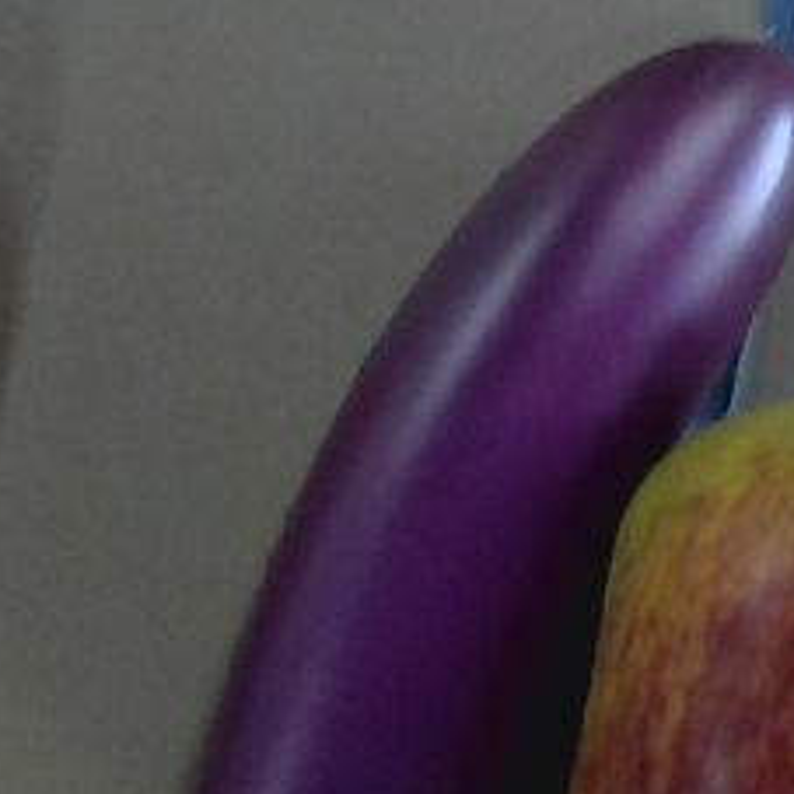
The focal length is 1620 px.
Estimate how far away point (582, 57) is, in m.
0.249
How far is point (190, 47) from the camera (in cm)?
25.2
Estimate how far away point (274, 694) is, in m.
0.208
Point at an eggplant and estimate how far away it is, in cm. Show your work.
Location: (564, 330)
Opposite edges: (263, 582), (540, 700)
Apparent span = √((540 - 263)² + (700 - 582)²) = 301 px
Physical span ≈ 4.0 cm
Distance = focal length × physical span / apparent span = 1620 × 4.0 / 301 = 21.5 cm
